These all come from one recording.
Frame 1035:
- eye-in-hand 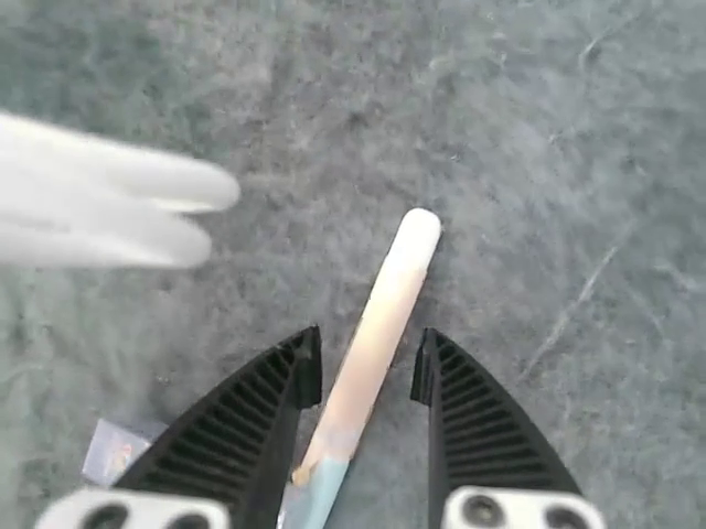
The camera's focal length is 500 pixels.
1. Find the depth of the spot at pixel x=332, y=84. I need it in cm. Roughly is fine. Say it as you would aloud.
Sixteen centimetres.
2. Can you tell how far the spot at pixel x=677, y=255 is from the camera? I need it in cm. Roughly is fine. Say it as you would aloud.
Fourteen centimetres.
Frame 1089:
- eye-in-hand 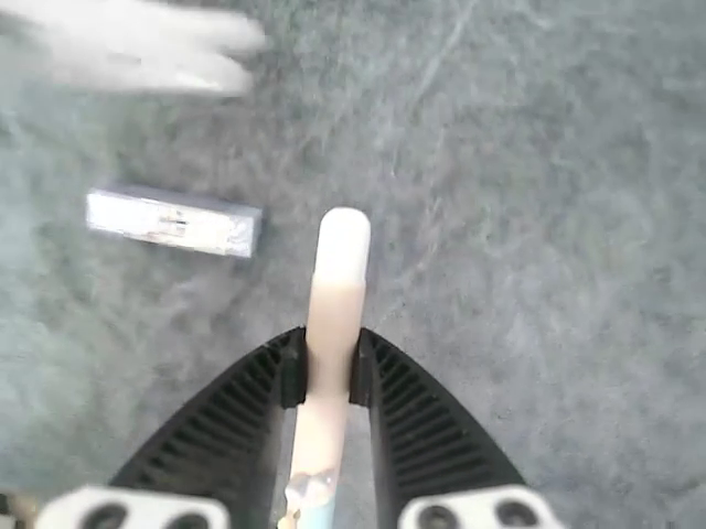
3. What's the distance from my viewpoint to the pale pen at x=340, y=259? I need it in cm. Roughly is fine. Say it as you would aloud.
Thirteen centimetres.
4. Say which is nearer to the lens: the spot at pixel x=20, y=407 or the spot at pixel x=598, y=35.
The spot at pixel x=598, y=35.
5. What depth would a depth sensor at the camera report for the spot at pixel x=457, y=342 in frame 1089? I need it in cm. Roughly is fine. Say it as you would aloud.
Twenty-one centimetres.
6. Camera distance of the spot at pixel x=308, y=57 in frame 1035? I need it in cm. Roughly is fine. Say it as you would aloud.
Sixteen centimetres.
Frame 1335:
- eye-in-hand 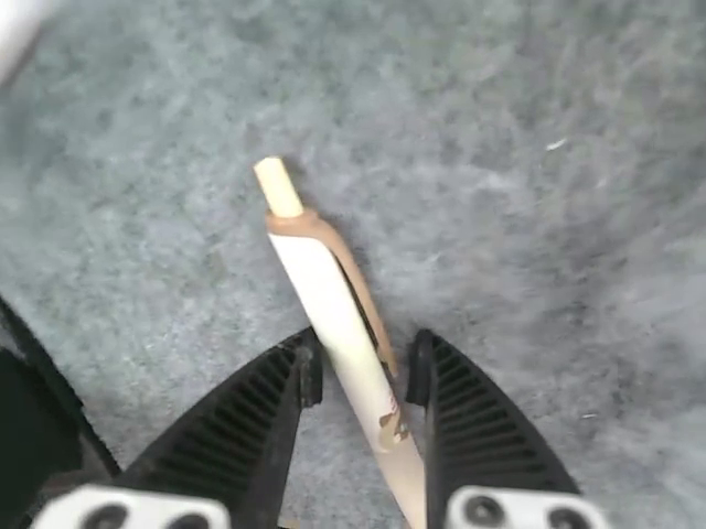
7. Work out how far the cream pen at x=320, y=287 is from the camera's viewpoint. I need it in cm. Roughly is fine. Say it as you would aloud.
Eleven centimetres.
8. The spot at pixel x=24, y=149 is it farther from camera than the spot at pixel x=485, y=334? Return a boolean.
False
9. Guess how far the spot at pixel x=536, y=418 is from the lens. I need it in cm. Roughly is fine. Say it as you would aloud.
Fourteen centimetres.
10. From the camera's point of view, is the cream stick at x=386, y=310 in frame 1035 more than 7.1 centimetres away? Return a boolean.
True
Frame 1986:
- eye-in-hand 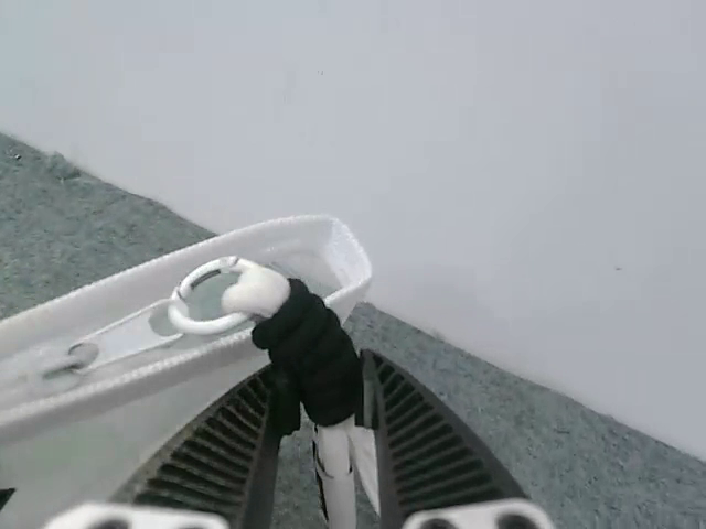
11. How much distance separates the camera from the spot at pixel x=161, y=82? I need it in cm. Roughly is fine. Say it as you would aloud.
Forty-two centimetres.
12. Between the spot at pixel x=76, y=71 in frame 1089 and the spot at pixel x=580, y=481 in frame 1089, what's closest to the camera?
The spot at pixel x=76, y=71 in frame 1089.
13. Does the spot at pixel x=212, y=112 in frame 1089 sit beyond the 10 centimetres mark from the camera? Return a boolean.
True
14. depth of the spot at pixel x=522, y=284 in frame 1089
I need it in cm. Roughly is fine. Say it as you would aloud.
Twenty centimetres.
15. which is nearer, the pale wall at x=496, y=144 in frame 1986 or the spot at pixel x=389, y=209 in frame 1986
The pale wall at x=496, y=144 in frame 1986.
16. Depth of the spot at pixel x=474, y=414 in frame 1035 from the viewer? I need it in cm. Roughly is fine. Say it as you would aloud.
Ten centimetres.
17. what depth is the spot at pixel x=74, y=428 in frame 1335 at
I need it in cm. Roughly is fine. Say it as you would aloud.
Fourteen centimetres.
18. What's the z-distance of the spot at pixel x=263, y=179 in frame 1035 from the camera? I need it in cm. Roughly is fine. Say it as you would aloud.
Sixteen centimetres.
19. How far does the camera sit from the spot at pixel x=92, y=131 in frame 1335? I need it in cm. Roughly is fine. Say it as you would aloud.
Ten centimetres.
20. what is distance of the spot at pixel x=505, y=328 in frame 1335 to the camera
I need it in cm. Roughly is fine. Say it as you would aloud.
Twelve centimetres.
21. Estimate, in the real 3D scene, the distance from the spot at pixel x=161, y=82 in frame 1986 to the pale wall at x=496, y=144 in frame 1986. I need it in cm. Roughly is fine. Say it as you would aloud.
Twenty-eight centimetres.
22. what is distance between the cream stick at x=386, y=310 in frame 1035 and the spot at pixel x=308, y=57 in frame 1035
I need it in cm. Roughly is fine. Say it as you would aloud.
Nine centimetres.
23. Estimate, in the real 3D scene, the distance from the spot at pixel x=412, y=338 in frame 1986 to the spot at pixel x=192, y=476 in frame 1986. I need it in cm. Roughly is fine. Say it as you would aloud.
Thirty-seven centimetres.
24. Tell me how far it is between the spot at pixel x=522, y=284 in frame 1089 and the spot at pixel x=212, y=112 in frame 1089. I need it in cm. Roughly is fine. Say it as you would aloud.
Fourteen centimetres.
